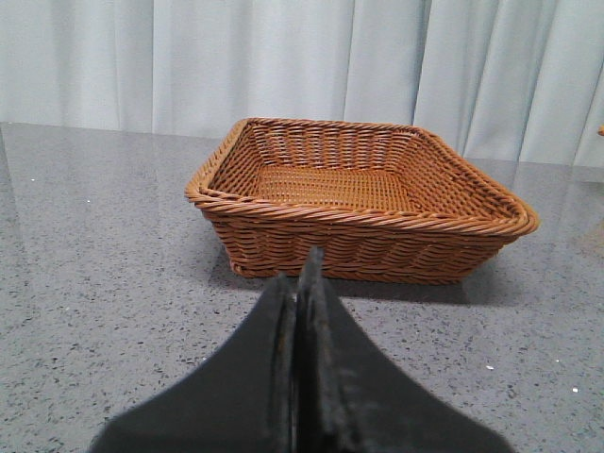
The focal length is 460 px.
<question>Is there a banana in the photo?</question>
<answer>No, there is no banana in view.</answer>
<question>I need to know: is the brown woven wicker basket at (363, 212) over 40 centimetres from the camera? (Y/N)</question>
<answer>N</answer>
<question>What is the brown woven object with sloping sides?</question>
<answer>It is a wicker basket.</answer>
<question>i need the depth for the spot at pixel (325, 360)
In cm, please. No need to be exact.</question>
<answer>8 centimetres</answer>
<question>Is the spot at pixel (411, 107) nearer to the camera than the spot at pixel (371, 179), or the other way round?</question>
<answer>the spot at pixel (371, 179)</answer>
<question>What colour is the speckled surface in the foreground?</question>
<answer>Speckled grey</answer>
